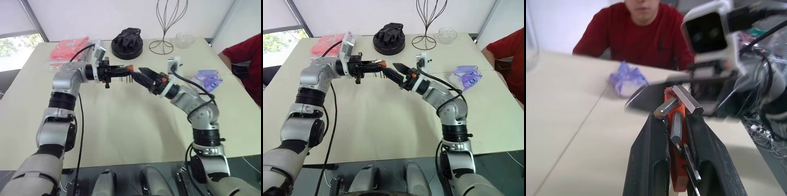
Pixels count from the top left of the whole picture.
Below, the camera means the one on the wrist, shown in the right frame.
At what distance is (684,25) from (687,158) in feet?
0.445

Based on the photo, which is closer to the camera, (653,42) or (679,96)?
(679,96)

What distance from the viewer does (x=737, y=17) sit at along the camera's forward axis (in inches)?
5.58

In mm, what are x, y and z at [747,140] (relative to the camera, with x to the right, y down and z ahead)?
(213, 97, 372)

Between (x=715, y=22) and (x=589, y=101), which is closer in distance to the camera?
(x=715, y=22)

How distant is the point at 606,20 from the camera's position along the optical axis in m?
0.738

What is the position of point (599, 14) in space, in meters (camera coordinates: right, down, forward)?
(-0.265, -0.392, 0.736)

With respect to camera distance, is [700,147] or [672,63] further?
[672,63]

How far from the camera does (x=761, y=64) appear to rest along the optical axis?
224 mm

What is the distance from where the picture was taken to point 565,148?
28.3cm

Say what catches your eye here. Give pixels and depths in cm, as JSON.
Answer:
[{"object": "hex key", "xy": [685, 100], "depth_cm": 8.4}, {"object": "holder", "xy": [676, 179], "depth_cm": 6.6}]

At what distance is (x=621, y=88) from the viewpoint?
1.380ft

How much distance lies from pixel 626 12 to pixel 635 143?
78.7cm

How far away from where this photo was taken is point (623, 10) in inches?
28.64

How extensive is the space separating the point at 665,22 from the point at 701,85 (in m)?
0.684

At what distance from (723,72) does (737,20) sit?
0.048 metres

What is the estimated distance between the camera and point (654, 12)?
2.265 feet

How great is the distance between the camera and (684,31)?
162 millimetres
